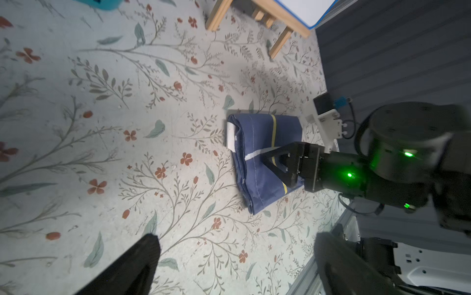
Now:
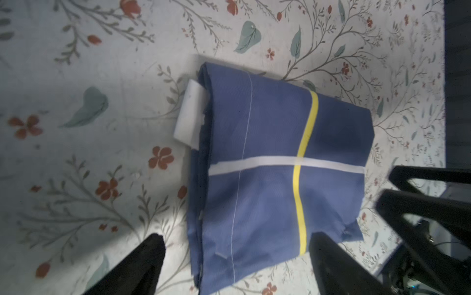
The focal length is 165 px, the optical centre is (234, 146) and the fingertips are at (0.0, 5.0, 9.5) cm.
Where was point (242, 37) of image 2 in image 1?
[225, 102]
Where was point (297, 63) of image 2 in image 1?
[254, 105]
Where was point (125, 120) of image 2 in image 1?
[171, 137]
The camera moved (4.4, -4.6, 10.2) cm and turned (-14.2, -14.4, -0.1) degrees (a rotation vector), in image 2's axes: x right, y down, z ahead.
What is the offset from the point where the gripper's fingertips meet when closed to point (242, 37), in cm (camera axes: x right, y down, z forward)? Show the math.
Match in image 1: (225, 102)
Lens distortion: small
Corrected for the turn = (225, 102) rotated by (14.2, 14.4, 0.1) degrees = (269, 52)
Disparity in x = 269 - 242 = 27 px
Pixels from centre = 269 - 234 = 35 px
Depth = (focal length * move right - pixels from centre * move ahead) / disparity = (165 * 4.4 - 35 * 10.2) / 27 = (726 - 357) / 27 = 369 / 27 = 13.7 cm
Right of the camera ≈ 0.7 cm
Down from the camera ≈ -8.5 cm
Offset = (right, down, depth) - fingertips = (0.7, -8.5, 13.7) - (0.0, 5.0, 9.5) = (0.7, -13.5, 4.2) cm
Is that point where the fingertips would close? no
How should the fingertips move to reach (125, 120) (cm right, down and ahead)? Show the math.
Match in image 1: (171, 137)
Lens distortion: small
Corrected for the turn = (171, 137) rotated by (14.2, 14.4, 0.1) degrees = (214, 96)
Disparity in x = 214 - 125 = 89 px
Pixels from centre = 214 - 234 = -20 px
Depth = (focal length * move right - pixels from centre * move ahead) / disparity = (165 * 4.4 - (-20) * 10.2) / 89 = (726 - (-204)) / 89 = 930 / 89 = 10.4 cm
Right of the camera = (x - centre x) * depth / focal length = (125 - 234) * 10.4 / 165 = -6.9 cm
Down from the camera = (y - centre y) * depth / focal length = (120 - 146) * 10.4 / 165 = -1.6 cm
Offset = (right, down, depth) - fingertips = (-6.9, -1.6, 10.4) - (0.0, 5.0, 9.5) = (-6.9, -6.6, 0.9) cm
Is that point where the fingertips would close? no
